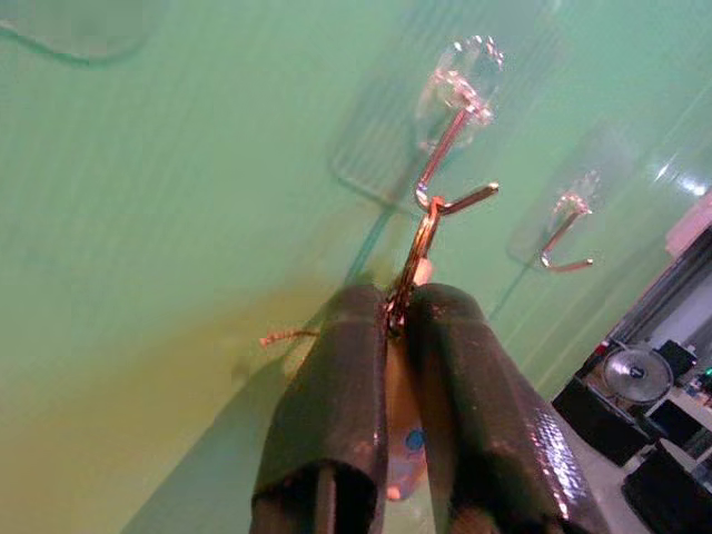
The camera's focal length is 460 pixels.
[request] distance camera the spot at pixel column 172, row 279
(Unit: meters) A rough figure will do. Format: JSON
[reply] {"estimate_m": 0.08}
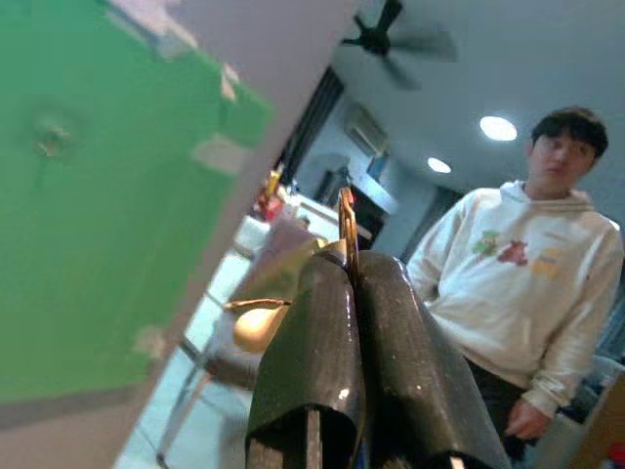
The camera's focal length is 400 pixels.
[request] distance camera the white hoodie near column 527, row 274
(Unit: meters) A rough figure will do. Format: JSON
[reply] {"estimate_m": 0.97}
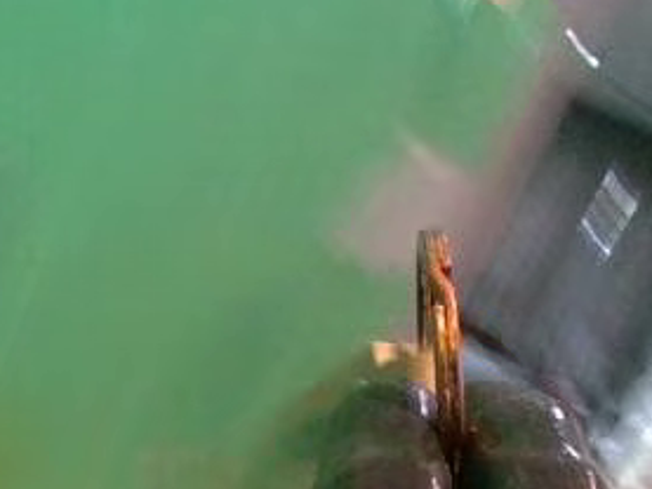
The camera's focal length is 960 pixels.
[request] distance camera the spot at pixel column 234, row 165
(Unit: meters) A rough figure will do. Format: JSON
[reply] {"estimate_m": 0.20}
